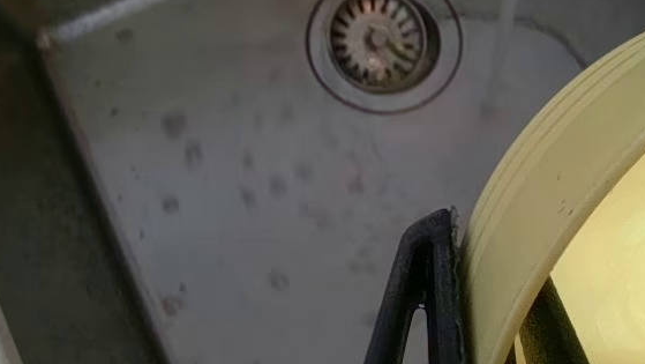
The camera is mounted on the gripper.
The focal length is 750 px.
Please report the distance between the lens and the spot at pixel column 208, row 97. 23 inches
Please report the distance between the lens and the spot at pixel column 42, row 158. 19 inches
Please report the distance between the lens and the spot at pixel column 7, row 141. 17 inches
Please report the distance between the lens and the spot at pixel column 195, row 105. 22 inches
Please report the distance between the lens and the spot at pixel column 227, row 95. 23 inches
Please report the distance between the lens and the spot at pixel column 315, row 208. 21 inches
